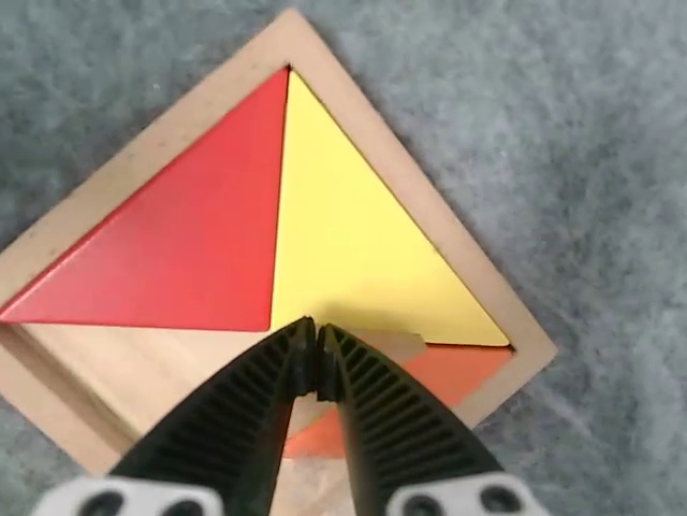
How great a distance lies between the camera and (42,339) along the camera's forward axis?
0.423 feet

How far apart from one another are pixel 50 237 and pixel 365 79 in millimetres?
91

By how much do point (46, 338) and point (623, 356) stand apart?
169 mm

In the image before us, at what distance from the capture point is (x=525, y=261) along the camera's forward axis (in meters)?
0.14

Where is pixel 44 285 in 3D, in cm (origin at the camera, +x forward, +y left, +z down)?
(12.4, 7.9, 0.7)

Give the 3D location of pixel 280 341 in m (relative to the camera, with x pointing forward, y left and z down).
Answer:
(0.117, 0.018, 0.020)

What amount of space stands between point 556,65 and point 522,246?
0.169 feet

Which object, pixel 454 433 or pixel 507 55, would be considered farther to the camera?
pixel 507 55

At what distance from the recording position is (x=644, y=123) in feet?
0.46

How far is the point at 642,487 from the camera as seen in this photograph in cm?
16.4

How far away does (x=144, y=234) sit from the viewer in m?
0.12

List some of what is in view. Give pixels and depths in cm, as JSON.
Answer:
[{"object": "tray", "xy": [323, 65], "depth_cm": 12.2}]

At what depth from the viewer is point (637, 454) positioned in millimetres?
161

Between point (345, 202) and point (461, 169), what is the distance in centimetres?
3.6

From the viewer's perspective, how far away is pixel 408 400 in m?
0.10

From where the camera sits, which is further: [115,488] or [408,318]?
[408,318]

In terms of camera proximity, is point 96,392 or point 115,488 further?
point 96,392

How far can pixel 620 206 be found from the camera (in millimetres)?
146
